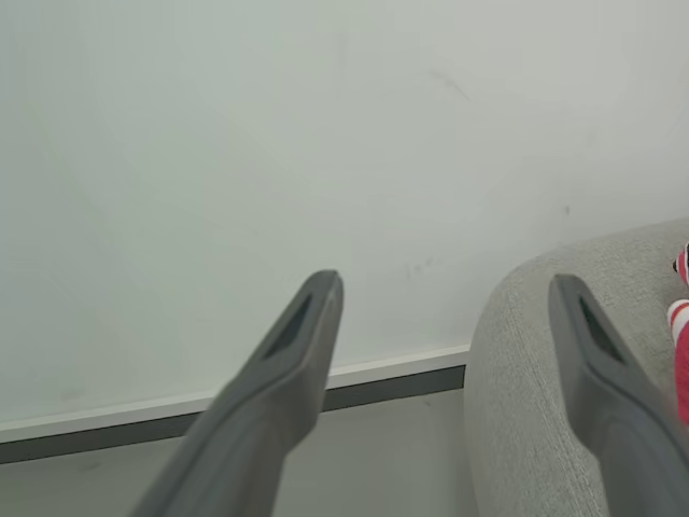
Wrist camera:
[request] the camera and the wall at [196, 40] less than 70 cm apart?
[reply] yes
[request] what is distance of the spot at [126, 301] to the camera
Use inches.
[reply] 27.6 in
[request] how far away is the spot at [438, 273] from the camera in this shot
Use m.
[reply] 0.660 m
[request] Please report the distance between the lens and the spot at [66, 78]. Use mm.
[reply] 579 mm
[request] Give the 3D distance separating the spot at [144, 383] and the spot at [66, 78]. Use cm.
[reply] 39.2 cm
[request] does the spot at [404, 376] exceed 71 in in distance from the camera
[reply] no
